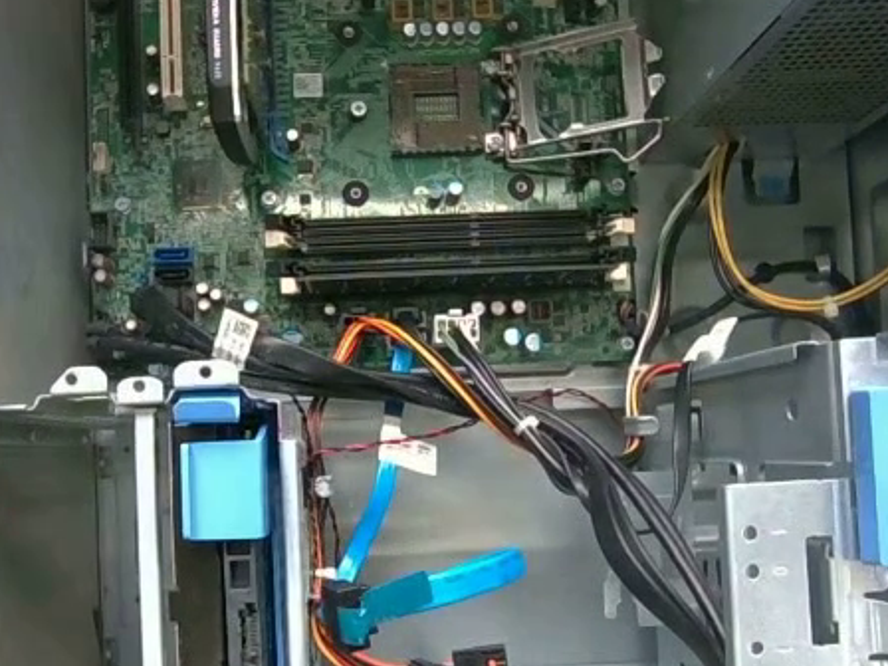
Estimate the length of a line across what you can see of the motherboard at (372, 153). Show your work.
True size: about 24.0 cm
Edge pixels: (90, 153), (633, 153)
Size in the image = 633 - 90 = 543 px
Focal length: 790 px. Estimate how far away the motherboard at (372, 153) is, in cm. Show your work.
Distance from the camera = focal length * true size / size in the image = 790 * 24.0 / 543 = 34.9 cm
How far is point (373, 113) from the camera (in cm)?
35.6
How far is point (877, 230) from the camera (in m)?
0.350
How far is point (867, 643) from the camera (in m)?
0.204
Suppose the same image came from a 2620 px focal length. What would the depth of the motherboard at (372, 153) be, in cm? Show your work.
Distance from the camera = focal length * true size / size in the image = 2620 * 24.0 / 543 = 115.8 cm
